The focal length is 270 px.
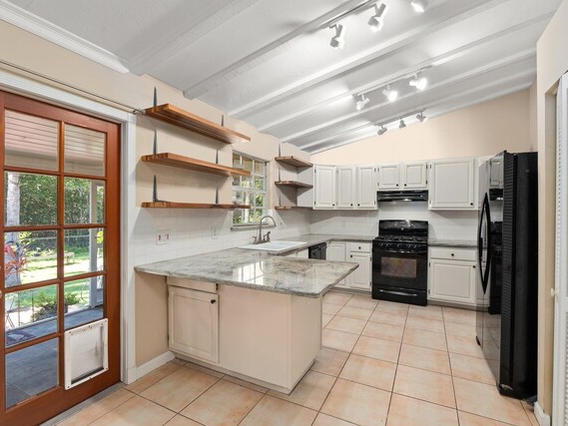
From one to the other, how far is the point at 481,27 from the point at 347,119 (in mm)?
1721

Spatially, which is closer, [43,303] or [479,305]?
[43,303]

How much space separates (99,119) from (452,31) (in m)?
2.91

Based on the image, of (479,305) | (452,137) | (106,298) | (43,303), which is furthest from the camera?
(452,137)

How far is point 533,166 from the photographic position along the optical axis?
5.96 feet

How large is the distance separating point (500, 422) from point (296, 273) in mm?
1616

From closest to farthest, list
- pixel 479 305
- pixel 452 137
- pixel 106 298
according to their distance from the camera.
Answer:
pixel 106 298 < pixel 479 305 < pixel 452 137

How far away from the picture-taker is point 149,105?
229 cm

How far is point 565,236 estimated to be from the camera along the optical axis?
4.66ft

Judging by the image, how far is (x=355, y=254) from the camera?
14.2 feet

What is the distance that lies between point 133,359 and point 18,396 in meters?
0.66

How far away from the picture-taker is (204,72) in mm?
2316

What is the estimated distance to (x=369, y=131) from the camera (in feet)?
14.5

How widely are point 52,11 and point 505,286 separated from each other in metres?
3.40

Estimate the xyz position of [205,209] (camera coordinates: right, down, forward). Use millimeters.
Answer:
(-824, -42, 2909)

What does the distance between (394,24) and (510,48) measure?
1.55 metres

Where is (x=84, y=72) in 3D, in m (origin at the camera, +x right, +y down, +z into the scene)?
(-1.33, -0.94, 1.88)

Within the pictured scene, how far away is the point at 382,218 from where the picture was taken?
471 cm

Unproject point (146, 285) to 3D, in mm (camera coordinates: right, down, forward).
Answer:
(-1144, 608, 2324)

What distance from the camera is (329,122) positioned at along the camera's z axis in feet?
12.4

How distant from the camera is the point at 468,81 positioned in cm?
323

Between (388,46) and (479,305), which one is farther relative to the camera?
(479,305)

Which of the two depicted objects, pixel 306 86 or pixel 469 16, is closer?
pixel 469 16
